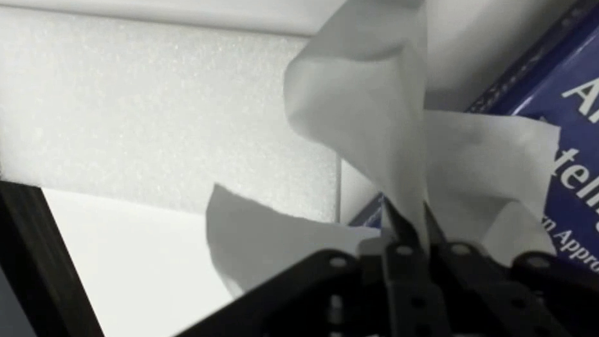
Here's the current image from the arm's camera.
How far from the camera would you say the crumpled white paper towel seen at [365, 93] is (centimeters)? 15.8 centimetres.
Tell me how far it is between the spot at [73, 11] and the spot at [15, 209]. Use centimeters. 145.6 centimetres.
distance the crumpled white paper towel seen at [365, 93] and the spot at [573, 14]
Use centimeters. 10.8 centimetres.
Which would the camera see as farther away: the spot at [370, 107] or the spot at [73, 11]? The spot at [73, 11].
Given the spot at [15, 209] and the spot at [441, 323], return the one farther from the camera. The spot at [15, 209].
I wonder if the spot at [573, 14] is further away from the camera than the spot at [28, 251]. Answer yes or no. No.
